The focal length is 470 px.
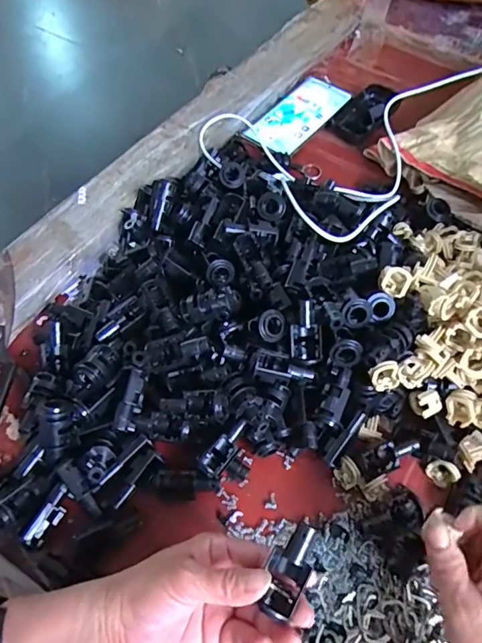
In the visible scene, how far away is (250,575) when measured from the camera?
0.891 feet

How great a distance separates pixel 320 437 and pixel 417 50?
666 mm

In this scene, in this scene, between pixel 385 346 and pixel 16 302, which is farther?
pixel 16 302

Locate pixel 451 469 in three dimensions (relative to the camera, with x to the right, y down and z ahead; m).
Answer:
(0.175, 0.123, 0.391)

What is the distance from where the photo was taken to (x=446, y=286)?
16.52 inches

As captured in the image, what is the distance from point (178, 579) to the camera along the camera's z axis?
0.888 feet

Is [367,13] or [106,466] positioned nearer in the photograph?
[106,466]

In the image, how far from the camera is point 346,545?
36.8cm

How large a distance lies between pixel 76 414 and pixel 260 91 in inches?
18.87

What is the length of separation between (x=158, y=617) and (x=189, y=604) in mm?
20

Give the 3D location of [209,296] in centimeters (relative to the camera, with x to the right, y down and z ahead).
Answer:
(-2.7, -2.1, 40.1)

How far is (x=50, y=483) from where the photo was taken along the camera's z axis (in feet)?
1.222

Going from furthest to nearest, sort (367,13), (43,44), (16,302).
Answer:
(43,44) > (367,13) > (16,302)

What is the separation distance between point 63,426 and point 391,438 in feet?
0.885

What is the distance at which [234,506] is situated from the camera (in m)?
0.388

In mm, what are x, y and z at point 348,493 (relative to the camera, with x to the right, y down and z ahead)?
(90, 145, 395)

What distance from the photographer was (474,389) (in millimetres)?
396

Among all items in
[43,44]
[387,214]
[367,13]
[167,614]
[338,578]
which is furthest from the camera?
[43,44]

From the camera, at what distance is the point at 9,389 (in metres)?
0.417

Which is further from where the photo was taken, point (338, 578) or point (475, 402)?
point (475, 402)

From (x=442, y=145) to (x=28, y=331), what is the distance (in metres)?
0.489

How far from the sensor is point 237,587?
10.51 inches

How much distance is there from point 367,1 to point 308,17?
145 mm
